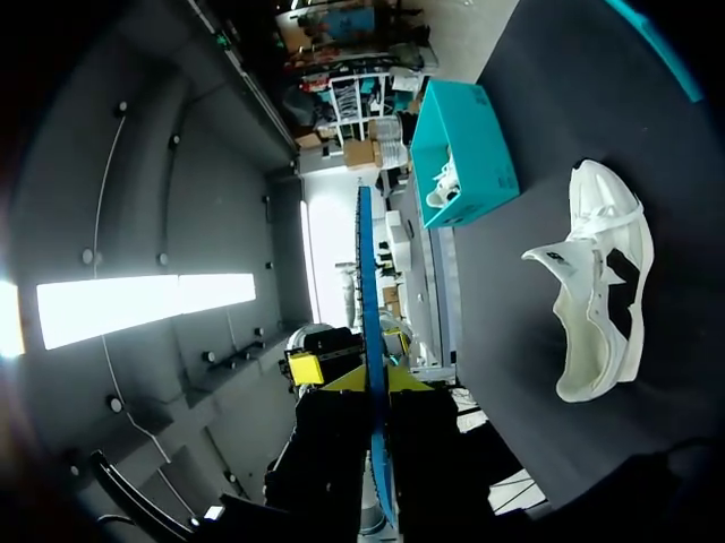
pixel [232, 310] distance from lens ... 322.2 cm
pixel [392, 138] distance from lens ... 249.5 cm
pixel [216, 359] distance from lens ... 260.8 cm
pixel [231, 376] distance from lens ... 238.0 cm
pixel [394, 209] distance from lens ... 423.3 cm
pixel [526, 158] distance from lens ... 34.8 cm
